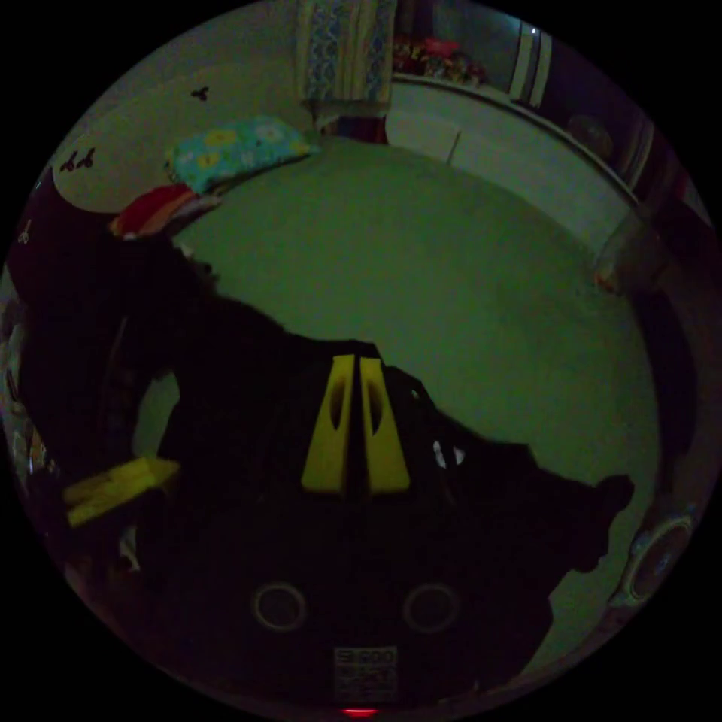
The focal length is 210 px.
Prompt: I need to know which of the surface at (459, 404) and the surface at (495, 325) is farther from the camera.
Response: The surface at (495, 325) is further away.

Prompt: Can you tell if the surface at (295, 240) is more than 7 inches away from the camera? True or false?
Response: True.

Prompt: Tell me how far into the scene the surface at (453, 232) sits, measured from the camera.
Response: I'd estimate 15.3 inches.

